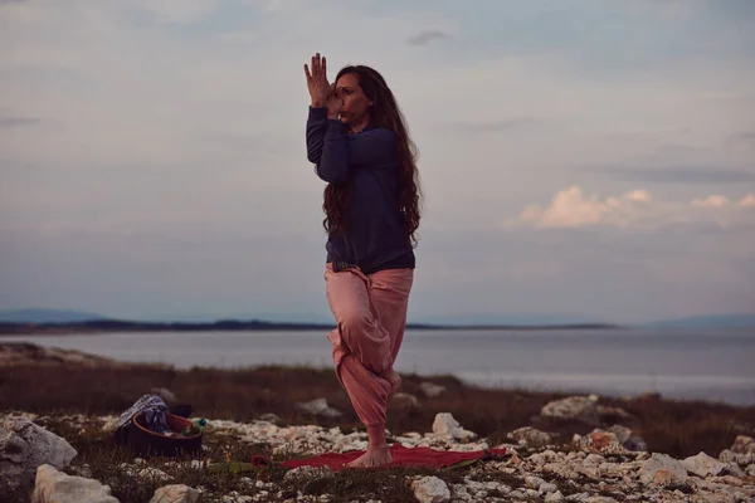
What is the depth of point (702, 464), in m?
8.727
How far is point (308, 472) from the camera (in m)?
6.936
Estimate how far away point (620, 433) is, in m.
12.707
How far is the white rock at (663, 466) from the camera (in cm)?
814.8
